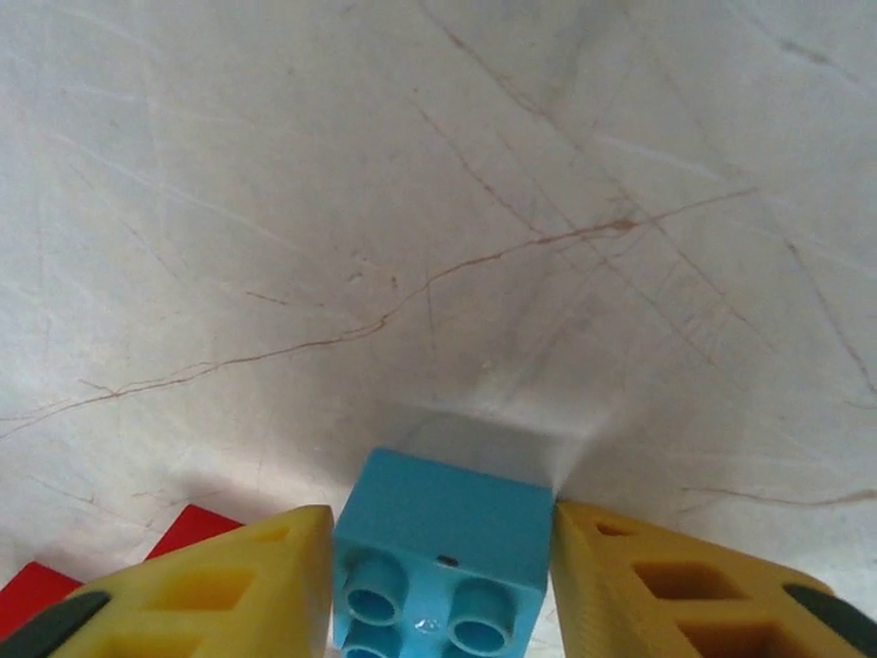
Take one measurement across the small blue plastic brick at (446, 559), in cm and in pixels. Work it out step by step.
Real span: about 3.1 cm
Endpoints: (334, 551), (546, 567)
Span in pixels = sqrt((546 - 334)^2 + (567 - 551)^2) = 213 px
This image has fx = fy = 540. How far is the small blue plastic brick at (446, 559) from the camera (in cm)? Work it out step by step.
Depth = focal length * real span / span in pixels = 540 * 3.1 / 213 = 7.9 cm
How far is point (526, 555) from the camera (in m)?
0.079
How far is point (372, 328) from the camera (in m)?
0.081
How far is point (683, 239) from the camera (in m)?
0.064
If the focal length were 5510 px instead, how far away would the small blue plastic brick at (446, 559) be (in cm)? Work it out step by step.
Depth = focal length * real span / span in pixels = 5510 * 3.1 / 213 = 80.2 cm
